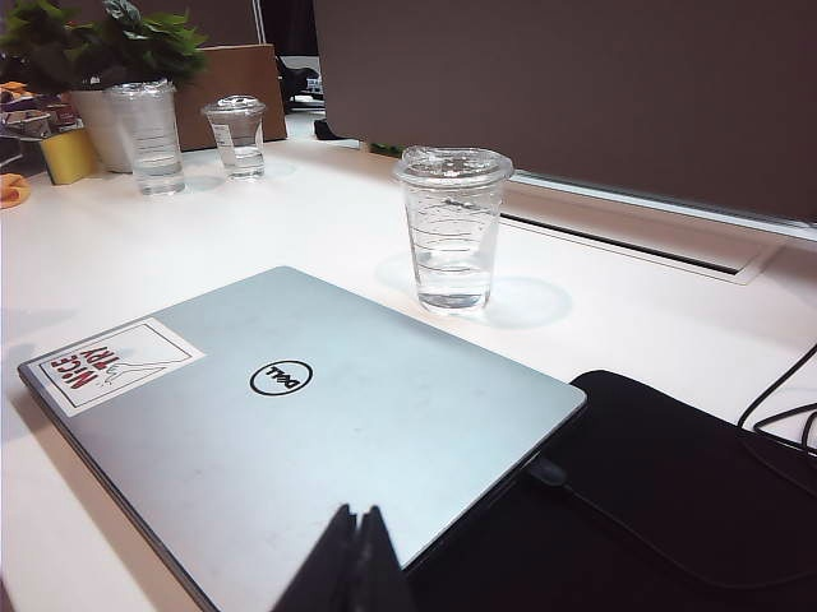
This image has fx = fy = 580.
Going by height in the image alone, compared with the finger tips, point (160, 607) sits lower.
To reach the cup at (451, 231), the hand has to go right.
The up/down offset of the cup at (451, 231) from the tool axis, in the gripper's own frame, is 10.5 centimeters down.
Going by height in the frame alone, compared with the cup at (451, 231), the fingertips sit lower.
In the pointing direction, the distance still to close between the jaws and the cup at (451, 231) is 35.2 centimeters.
